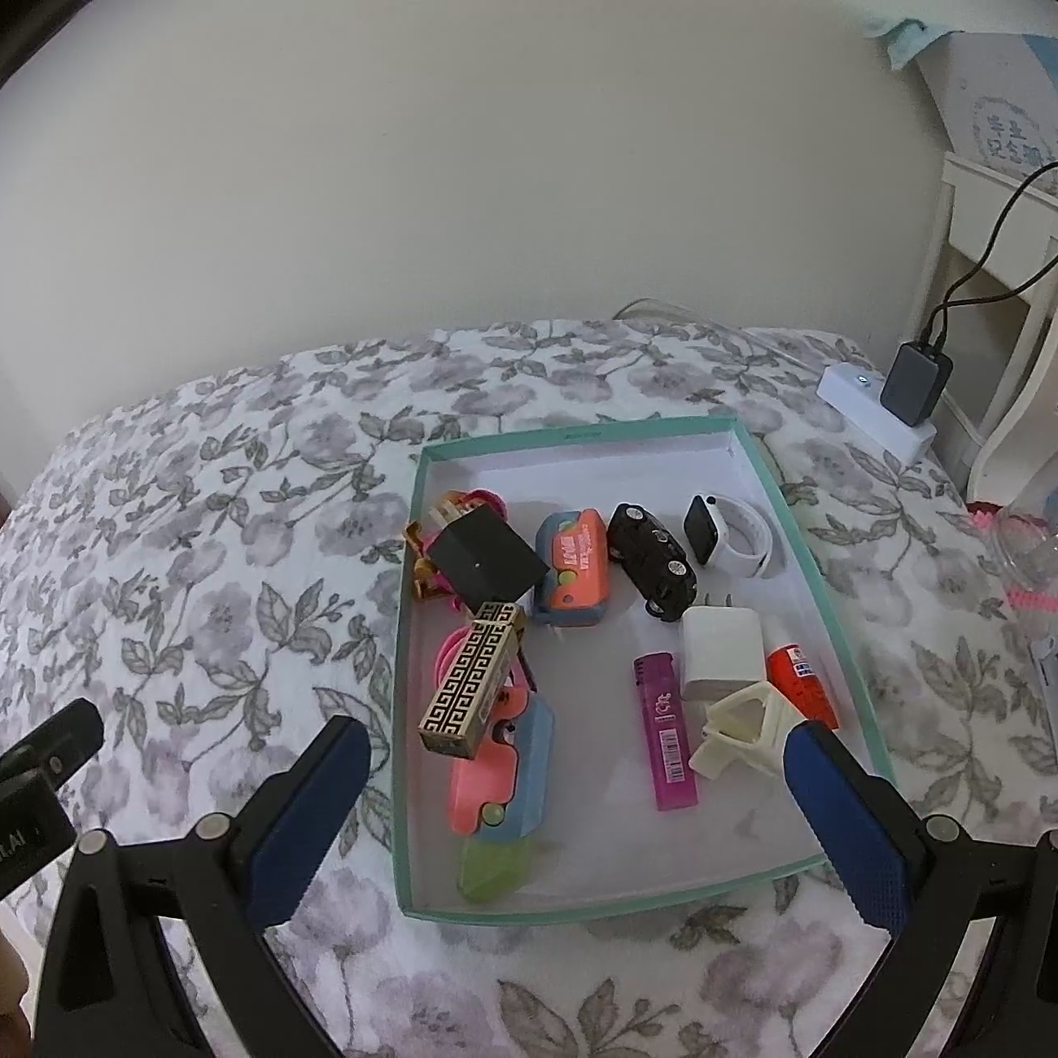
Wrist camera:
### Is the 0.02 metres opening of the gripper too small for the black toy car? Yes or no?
yes

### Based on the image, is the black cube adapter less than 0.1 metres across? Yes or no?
yes

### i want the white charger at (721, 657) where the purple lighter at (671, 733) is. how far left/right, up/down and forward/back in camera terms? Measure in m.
0.026 metres left; 0.036 metres down; 0.007 metres back

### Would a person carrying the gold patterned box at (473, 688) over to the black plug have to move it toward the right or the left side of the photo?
right

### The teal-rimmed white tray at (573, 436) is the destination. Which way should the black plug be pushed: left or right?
left

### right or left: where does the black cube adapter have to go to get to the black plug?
right

